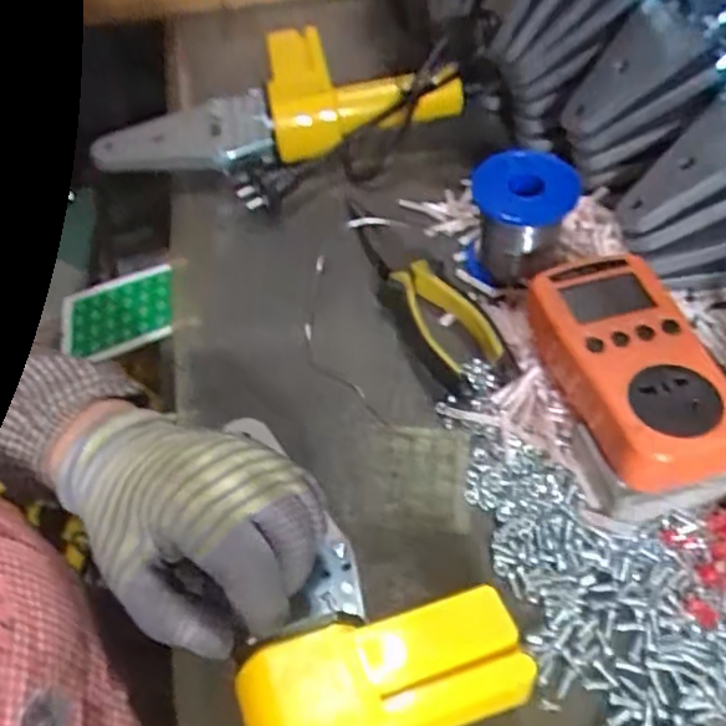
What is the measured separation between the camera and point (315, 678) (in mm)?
274

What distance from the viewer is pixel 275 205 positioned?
505mm

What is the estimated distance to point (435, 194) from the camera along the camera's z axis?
0.517m

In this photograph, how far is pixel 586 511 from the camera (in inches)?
13.91

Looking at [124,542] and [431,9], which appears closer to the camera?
[124,542]

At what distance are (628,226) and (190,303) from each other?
0.277 m

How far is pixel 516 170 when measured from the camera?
17.31 inches

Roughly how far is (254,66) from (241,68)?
18 mm

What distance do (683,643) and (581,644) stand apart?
4.4 centimetres

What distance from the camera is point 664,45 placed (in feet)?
1.429

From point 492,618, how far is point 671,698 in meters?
0.093

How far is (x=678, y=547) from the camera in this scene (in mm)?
340

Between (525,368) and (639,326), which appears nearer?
(639,326)

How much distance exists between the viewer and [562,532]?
352 millimetres

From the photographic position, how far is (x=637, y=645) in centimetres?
32.3

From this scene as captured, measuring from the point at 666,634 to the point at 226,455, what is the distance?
0.212 metres

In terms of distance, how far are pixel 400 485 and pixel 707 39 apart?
30.7 cm

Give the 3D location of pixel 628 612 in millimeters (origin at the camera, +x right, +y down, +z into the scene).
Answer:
(123, 115, 332)

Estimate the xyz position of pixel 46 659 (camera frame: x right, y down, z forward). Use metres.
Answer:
(-0.121, 0.113, 0.275)

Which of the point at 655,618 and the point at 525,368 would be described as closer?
the point at 655,618

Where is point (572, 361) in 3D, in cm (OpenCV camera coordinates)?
(10.3, -0.1, 35.3)

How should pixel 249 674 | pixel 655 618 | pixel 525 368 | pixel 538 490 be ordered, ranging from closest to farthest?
pixel 249 674 → pixel 655 618 → pixel 538 490 → pixel 525 368

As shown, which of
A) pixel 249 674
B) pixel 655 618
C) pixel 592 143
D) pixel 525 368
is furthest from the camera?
pixel 592 143
